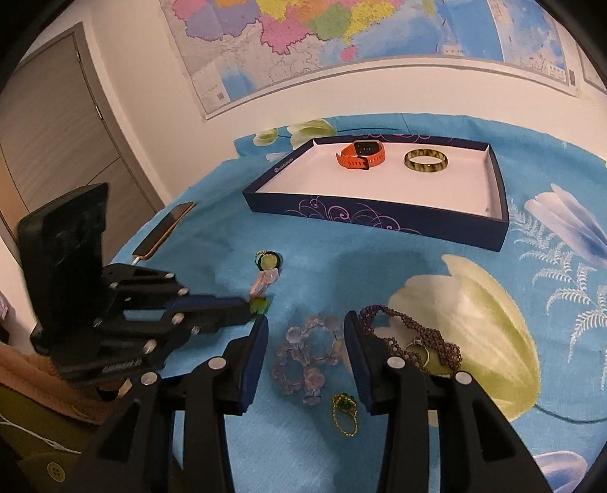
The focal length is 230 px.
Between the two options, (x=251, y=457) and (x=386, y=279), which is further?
(x=386, y=279)

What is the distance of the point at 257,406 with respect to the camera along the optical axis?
0.126m

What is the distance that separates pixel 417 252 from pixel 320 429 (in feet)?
0.483

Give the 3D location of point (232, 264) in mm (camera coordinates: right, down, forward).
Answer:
(-76, 3, 237)

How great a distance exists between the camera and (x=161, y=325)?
117 millimetres

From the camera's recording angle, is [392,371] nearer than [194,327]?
Yes

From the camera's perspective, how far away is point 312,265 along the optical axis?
0.201 meters

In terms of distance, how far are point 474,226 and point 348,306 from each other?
11.7 cm

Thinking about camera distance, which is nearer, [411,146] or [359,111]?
[411,146]

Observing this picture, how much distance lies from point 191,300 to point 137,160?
1.360 metres

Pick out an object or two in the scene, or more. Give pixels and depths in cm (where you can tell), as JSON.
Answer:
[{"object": "dark beaded necklace", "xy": [414, 338]}, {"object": "clear bead bracelet", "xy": [307, 349]}, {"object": "phone", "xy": [165, 230], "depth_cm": 36.1}, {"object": "orange watch", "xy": [362, 154]}, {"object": "green bead", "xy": [262, 305], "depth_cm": 18.1}, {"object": "green stone", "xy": [345, 412], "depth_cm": 11.0}]

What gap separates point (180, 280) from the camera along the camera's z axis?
25.0 centimetres

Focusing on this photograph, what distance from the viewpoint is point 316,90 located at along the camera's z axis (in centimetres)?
38.2

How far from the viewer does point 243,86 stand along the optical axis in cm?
44.7

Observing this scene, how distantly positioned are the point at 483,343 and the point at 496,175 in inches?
7.29

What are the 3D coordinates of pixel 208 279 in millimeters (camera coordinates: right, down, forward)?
(-103, 18, 233)

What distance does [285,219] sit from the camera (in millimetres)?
267

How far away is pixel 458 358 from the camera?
0.107m
